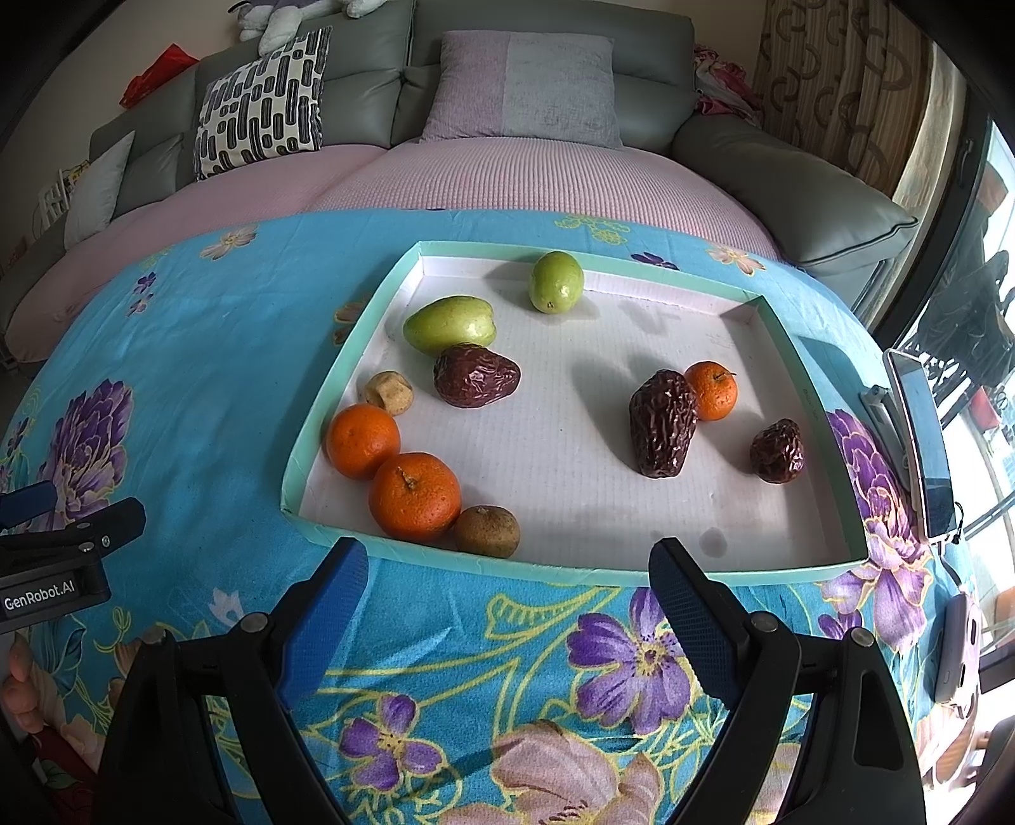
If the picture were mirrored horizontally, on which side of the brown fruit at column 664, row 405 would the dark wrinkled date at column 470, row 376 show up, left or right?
right

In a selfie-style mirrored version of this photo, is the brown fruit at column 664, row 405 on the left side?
yes

